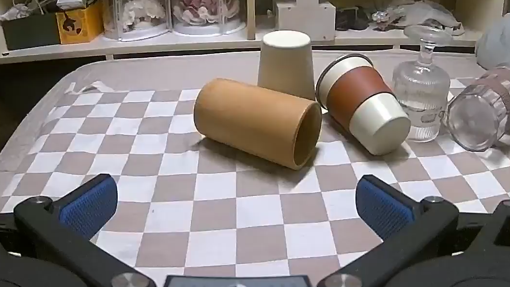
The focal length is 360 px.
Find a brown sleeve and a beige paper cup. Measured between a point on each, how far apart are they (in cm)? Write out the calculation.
Brown sleeve: at (357, 99), depth ≈ 37.9 cm
Beige paper cup: at (285, 64), depth ≈ 40.1 cm
Offset in the image plane ≈ 8.6 cm
Depth offset = 40.1 - 37.9 = 2.2 cm
Straight-line distance = √(offset in the image plane² + depth offset²) = √(8.6² + 2.2²) = 8.9 cm
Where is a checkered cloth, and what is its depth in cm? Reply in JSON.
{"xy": [218, 205], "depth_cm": 32.5}
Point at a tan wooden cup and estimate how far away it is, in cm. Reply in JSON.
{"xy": [256, 121], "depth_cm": 35.3}
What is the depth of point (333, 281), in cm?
6.1
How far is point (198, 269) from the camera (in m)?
0.261
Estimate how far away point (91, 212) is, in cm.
11.4
